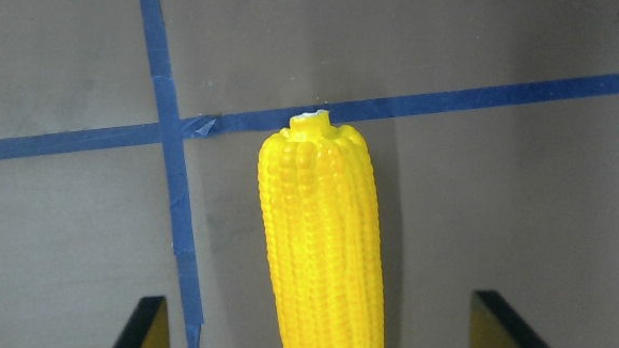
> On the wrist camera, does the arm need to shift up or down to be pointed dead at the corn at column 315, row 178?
Up
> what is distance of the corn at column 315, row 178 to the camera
About 20 cm
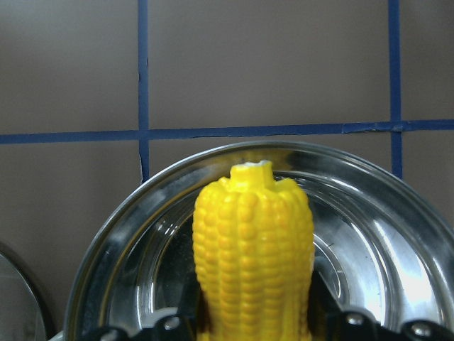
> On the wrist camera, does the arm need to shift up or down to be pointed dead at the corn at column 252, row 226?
Up
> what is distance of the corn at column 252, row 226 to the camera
About 13 cm
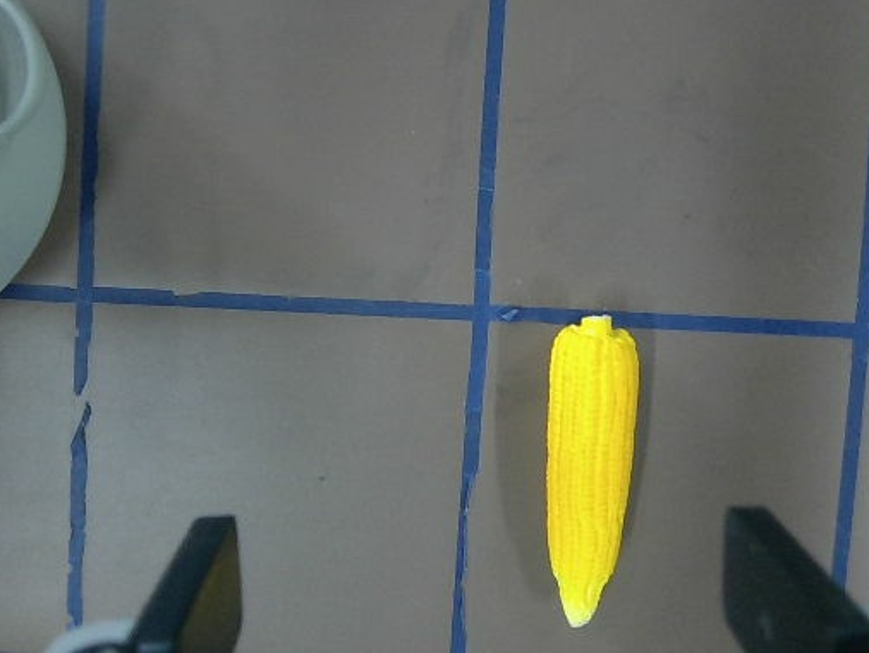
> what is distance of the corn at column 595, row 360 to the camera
About 45 cm
